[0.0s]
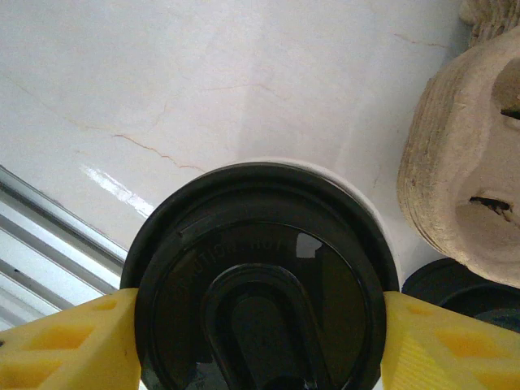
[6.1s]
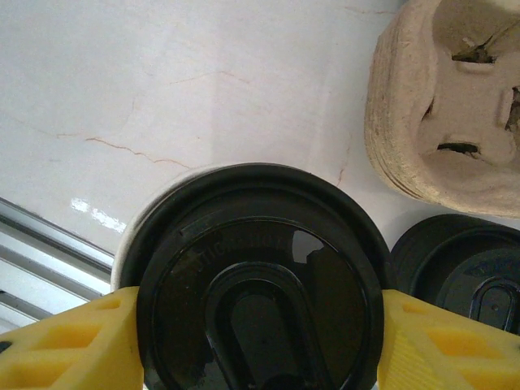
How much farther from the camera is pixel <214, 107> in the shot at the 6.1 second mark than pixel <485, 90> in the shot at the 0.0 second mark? 3.5 inches
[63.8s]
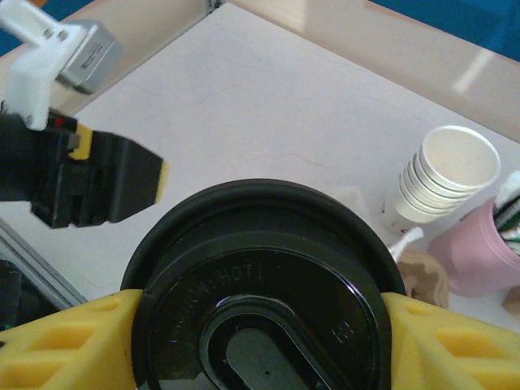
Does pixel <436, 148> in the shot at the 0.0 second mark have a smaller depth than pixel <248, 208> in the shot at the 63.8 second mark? no
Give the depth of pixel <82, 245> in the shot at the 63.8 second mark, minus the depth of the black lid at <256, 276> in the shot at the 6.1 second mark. 16.9 inches
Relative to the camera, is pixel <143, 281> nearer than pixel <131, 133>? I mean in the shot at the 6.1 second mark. yes
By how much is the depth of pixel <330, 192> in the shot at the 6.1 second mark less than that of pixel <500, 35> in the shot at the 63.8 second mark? 17.2 inches
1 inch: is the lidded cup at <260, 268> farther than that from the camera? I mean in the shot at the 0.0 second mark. yes
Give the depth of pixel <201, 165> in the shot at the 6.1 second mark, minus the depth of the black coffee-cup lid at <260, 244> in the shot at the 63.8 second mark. 5.4 inches
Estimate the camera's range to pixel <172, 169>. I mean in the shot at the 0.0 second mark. 8.4 inches
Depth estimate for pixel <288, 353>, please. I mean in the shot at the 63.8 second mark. 3.1 inches
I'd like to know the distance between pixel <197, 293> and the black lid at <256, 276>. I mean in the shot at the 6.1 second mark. 0.7 inches
